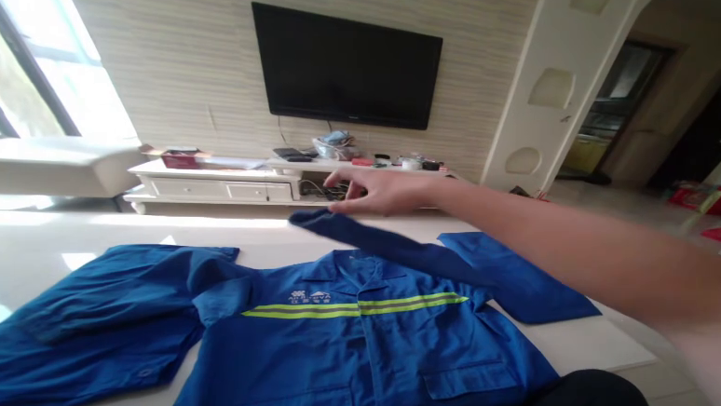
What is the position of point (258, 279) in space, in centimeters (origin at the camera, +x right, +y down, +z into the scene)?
(-24.2, 24.3, 71.0)

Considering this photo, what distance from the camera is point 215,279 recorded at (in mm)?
644

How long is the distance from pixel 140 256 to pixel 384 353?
722 millimetres

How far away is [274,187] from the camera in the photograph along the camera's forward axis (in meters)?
2.031

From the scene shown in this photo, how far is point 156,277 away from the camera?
2.357 ft

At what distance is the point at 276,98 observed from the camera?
219.0 centimetres

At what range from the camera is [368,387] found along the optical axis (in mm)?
394

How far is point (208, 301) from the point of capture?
0.591 metres

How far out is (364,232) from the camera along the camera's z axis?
41.8 cm

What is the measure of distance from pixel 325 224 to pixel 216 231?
6.560 feet

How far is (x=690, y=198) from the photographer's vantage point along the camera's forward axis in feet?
10.673

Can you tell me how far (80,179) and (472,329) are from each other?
2.674 meters

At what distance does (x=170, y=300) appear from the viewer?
24.20 inches

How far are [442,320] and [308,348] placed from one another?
28.1 cm

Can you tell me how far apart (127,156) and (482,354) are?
2.287 m

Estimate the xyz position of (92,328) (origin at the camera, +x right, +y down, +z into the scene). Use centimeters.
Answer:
(-46.2, 29.4, 54.2)

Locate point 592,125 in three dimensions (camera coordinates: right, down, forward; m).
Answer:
(3.699, -1.640, 4.532)
